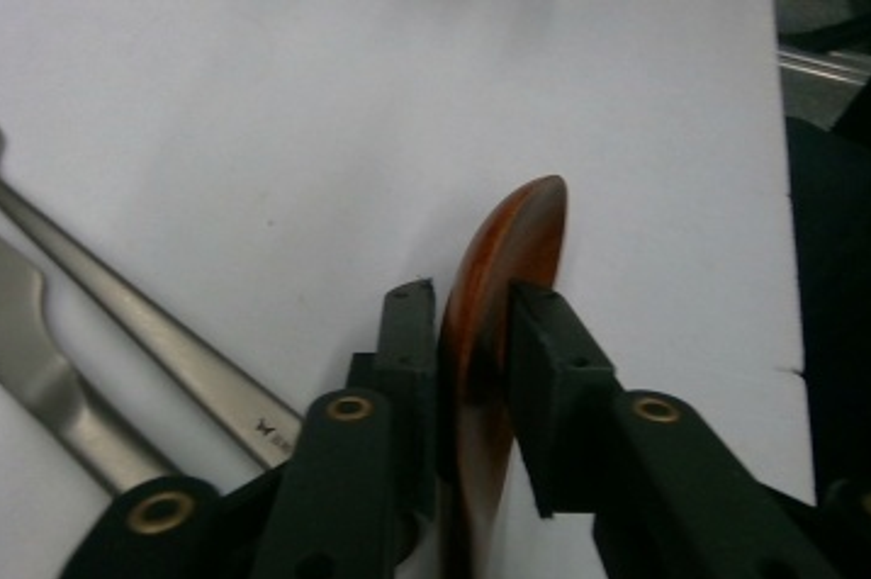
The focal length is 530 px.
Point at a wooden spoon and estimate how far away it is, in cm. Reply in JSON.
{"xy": [519, 239], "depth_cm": 9.6}
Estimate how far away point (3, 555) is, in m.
0.10
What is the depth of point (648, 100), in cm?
15.6
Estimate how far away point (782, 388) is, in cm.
12.3
